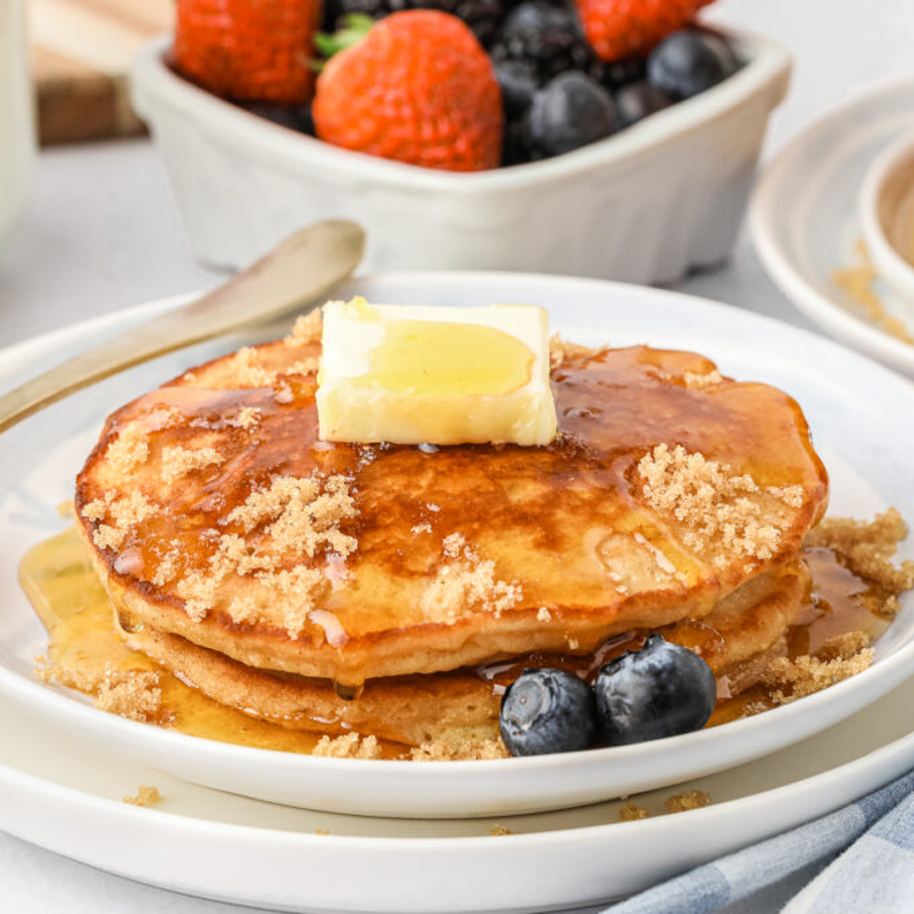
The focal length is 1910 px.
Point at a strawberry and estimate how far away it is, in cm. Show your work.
Pixel: (414, 94)
Edges: (317, 78), (500, 109)
Apparent size = √((500 - 317)² + (109 - 78)²) = 186 px
Real size ≈ 3.8 cm
Distance = focal length · real size / apparent size = 1910 · 3.8 / 186 = 39.0 cm
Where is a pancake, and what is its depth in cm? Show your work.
Pixel: (441, 515)
Edges: (81, 531), (823, 493)
Apparent size = √((823 - 81)² + (531 - 493)²) = 743 px
Real size ≈ 10.4 cm
Distance = focal length · real size / apparent size = 1910 · 10.4 / 743 = 26.7 cm
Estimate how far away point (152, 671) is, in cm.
26.9
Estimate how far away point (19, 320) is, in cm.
42.4
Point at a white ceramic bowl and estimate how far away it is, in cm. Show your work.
Pixel: (476, 215)
Edges: (175, 183), (750, 183)
Apparent size = 750 - 175 = 575 px
Real size ≈ 12.0 cm
Distance = focal length · real size / apparent size = 1910 · 12.0 / 575 = 39.9 cm
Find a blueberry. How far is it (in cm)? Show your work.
Pixel: (653, 694)
Edges: (597, 713), (713, 674)
Apparent size = √((713 - 597)² + (713 - 674)²) = 122 px
Real size ≈ 1.6 cm
Distance = focal length · real size / apparent size = 1910 · 1.6 / 122 = 25.0 cm
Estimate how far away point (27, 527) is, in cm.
30.1
